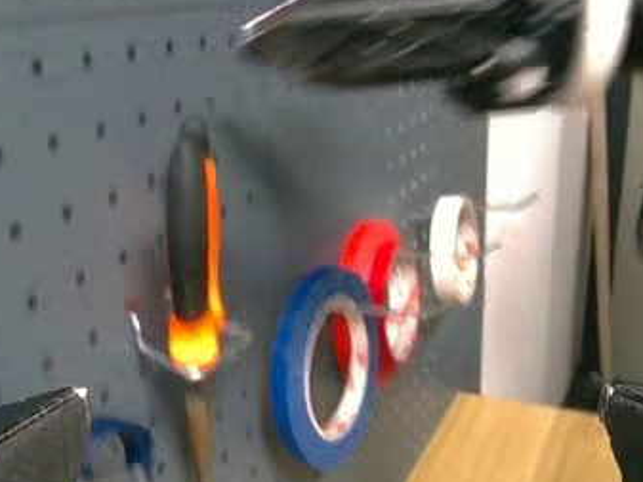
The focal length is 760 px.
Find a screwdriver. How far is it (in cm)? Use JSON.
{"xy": [193, 202], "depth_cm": 28.4}
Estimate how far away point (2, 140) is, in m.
0.24
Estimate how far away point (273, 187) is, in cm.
39.3
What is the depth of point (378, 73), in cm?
27.6
